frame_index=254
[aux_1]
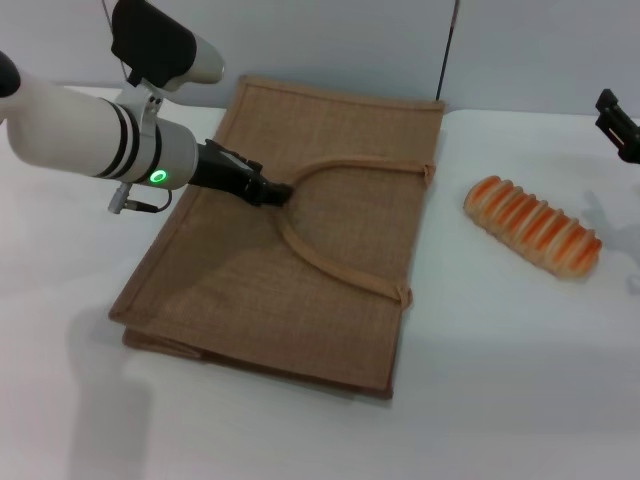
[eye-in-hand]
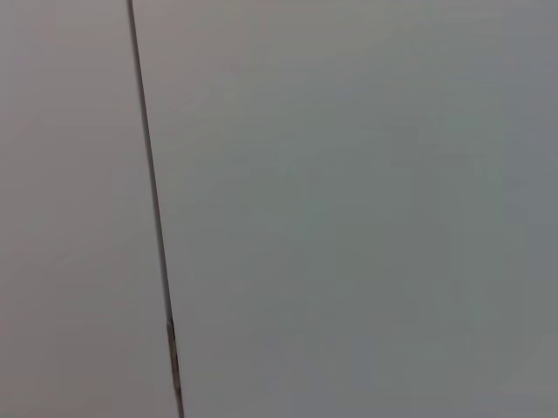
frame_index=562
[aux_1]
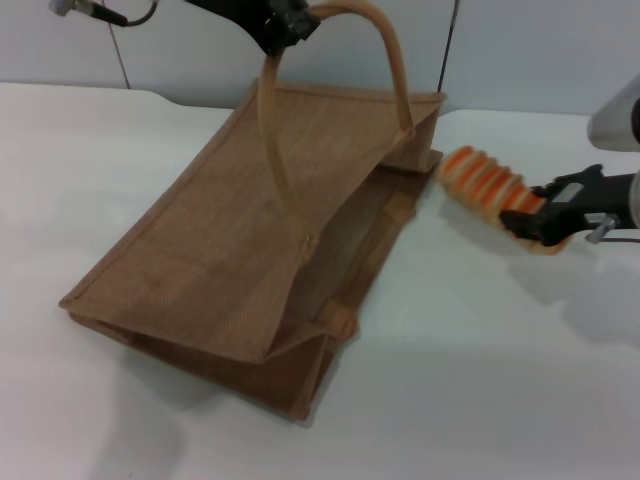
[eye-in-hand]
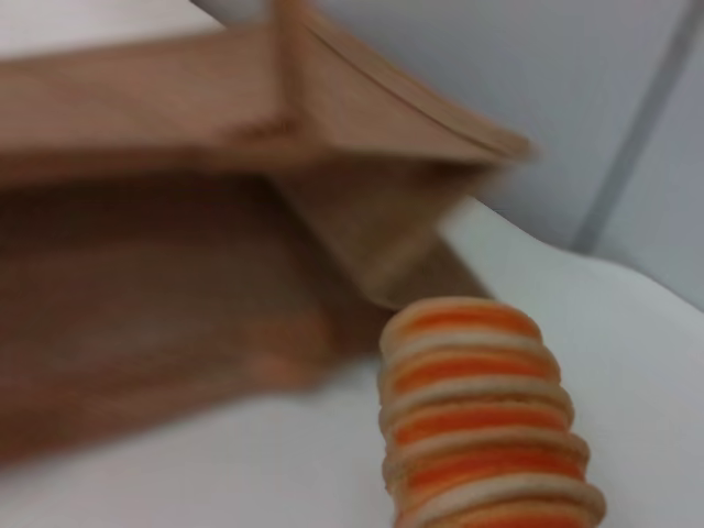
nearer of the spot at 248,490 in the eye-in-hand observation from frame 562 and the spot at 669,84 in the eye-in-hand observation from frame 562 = spot at 248,490 in the eye-in-hand observation from frame 562
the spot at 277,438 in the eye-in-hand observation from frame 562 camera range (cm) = 27.8
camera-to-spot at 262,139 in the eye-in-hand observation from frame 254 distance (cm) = 35.6
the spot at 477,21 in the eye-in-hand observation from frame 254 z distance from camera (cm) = 32.6
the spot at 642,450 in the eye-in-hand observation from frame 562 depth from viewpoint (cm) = 29.3
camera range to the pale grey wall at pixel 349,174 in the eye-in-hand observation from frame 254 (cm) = 34.4
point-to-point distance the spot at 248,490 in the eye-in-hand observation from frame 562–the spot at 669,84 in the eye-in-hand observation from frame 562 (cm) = 26.0
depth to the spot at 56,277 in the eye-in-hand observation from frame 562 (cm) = 31.4
